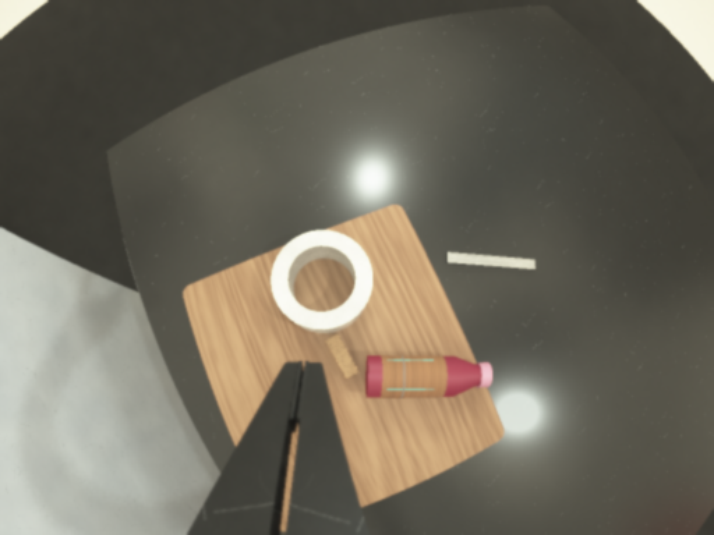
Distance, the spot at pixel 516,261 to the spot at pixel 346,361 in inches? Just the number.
10
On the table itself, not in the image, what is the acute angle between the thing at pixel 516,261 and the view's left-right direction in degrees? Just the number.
4
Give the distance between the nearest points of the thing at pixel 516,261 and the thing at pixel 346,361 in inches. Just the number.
7
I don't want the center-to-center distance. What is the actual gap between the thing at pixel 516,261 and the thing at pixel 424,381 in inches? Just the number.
5
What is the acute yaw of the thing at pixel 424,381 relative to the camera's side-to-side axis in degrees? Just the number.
2
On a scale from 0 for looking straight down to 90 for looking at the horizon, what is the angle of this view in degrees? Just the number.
16
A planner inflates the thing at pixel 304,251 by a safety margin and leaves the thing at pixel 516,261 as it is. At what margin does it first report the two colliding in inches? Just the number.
4
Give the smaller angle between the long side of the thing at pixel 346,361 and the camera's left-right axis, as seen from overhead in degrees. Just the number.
61
